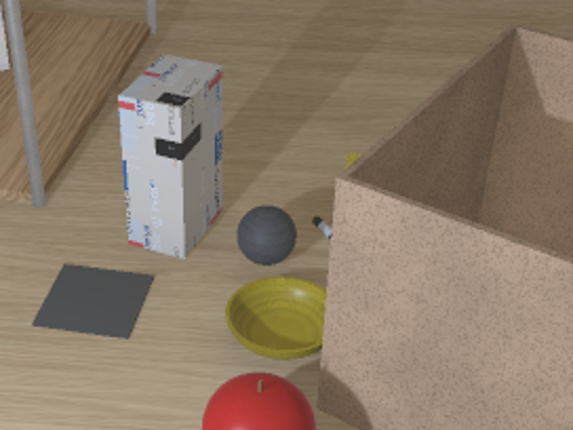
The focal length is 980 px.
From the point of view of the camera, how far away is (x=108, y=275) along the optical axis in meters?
0.91

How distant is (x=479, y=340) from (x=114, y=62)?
0.74m

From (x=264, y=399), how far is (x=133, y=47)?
716 millimetres

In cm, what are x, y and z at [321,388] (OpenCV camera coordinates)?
(2.7, 13.7, 77.1)

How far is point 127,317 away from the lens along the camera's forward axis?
2.832ft

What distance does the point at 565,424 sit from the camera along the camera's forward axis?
25.68 inches

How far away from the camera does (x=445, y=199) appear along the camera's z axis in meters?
0.86

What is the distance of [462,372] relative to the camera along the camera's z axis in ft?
2.23

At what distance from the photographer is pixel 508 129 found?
91.5cm

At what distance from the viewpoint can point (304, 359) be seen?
832 mm

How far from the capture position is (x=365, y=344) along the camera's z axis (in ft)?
2.36

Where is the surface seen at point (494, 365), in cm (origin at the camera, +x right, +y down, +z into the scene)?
(13.9, 10.1, 66.2)
